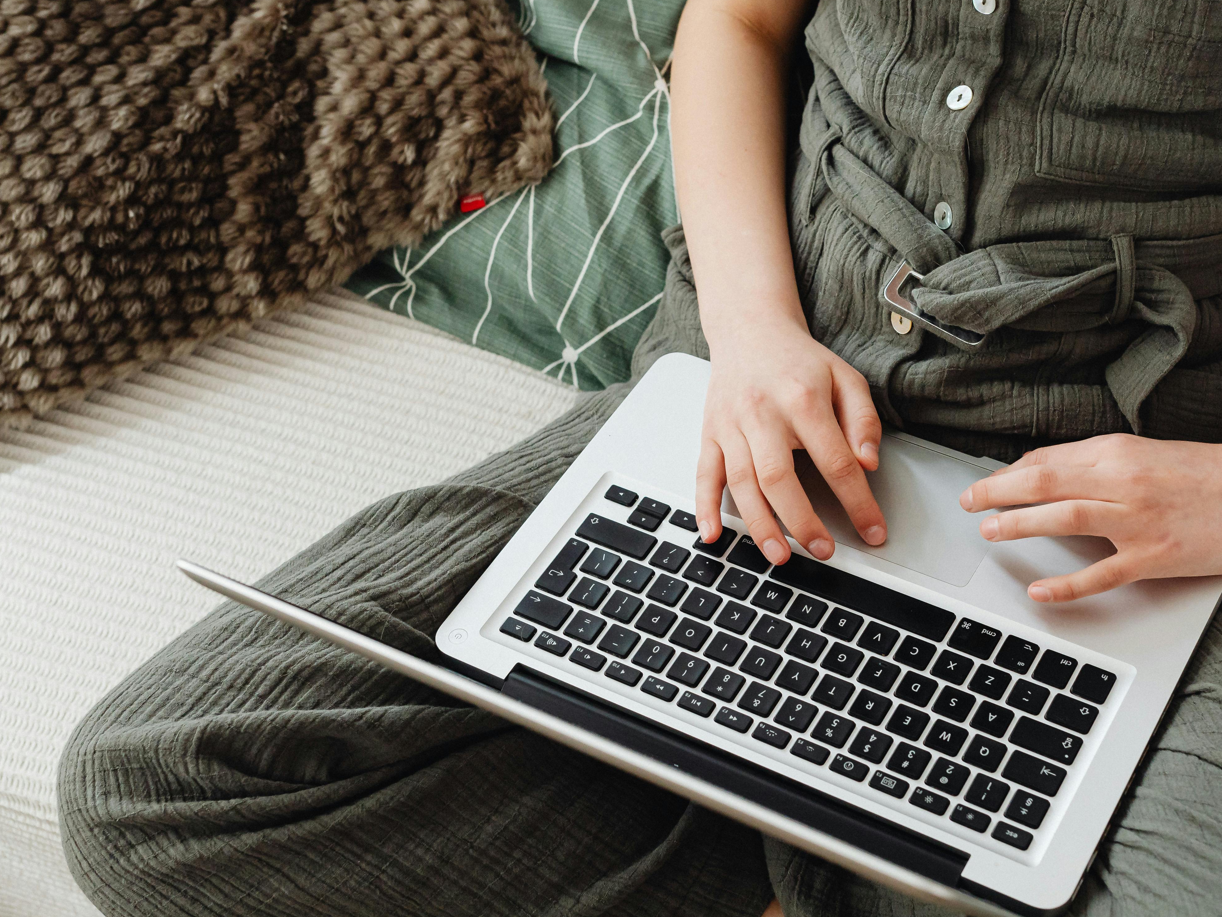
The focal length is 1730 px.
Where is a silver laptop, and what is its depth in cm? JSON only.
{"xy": [815, 664], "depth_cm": 72.6}
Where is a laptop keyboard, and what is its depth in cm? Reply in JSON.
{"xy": [819, 666], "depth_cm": 72.5}
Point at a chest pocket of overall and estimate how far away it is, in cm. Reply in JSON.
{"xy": [1182, 80], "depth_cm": 74.2}
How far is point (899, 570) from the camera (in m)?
0.75
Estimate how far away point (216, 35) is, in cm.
97.2
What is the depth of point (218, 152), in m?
0.96
